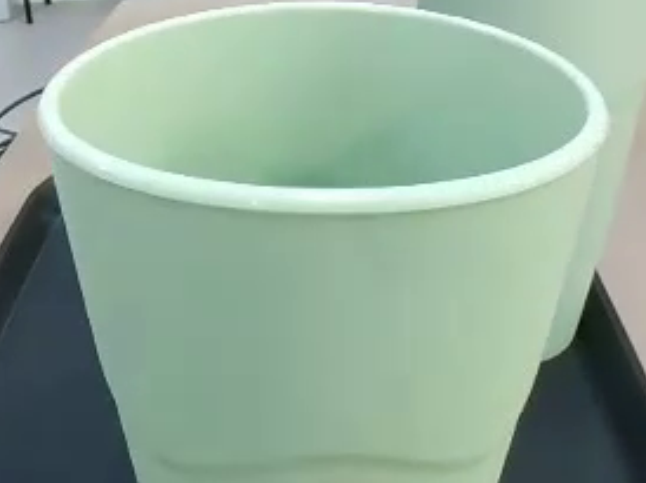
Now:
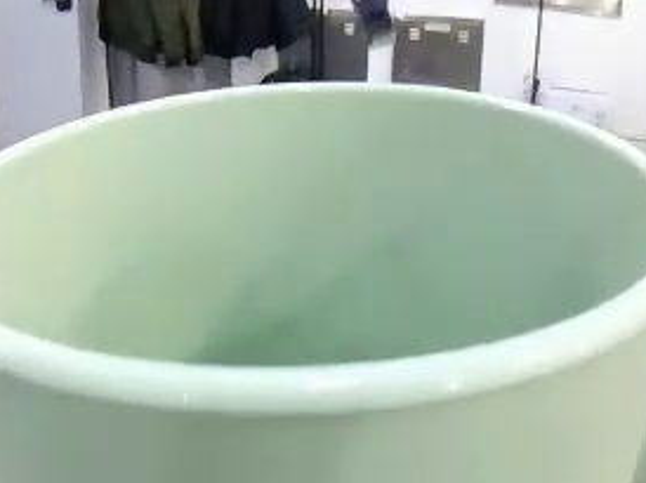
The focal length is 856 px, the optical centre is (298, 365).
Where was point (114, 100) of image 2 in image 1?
out of view
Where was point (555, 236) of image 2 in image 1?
moved
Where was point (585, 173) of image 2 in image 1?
moved
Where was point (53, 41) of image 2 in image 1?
out of view
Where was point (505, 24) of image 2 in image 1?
out of view
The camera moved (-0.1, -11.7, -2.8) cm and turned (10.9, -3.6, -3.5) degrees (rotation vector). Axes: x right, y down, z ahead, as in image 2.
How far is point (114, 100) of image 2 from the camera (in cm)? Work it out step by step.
Same point in image 1: out of view, so can't triangulate
Depth by eye ≈ 410.8 cm
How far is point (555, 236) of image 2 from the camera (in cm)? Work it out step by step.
Same point in image 1: it moved, so can't triangulate
Depth by eye ≈ 10.5 cm
